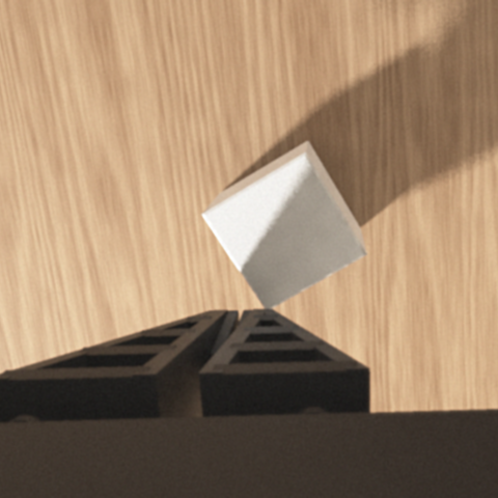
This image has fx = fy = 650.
To get my fingers lined up with the block, which way and how far do I move sideways?
Right by 0.010 m.
What lateral offset do the fingertips have to make up to be aligned with the point at (439, 322)?
Right by 0.047 m.
To get the tool pointing straight at the point at (427, 228), which way do I go and by how much?
Right by 0.043 m / up by 0.013 m.
Homework: given the wrist camera view, must the robot's hand move up or down to point directly at the block?
Up.
how far in front of the tool tip is the point at (439, 322), along the approach
About 0.028 m.
